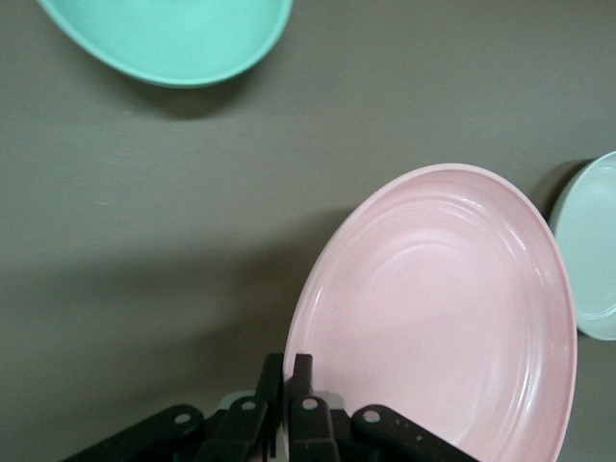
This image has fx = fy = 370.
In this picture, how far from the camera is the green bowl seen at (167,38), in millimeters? about 236 millimeters
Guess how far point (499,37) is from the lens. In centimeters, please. about 34.2 centimeters
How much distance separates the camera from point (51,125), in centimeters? about 22.9 centimeters
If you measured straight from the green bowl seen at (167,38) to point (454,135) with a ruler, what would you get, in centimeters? about 24.2 centimeters
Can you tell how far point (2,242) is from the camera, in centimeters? about 22.4 centimeters
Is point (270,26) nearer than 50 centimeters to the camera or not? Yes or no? yes
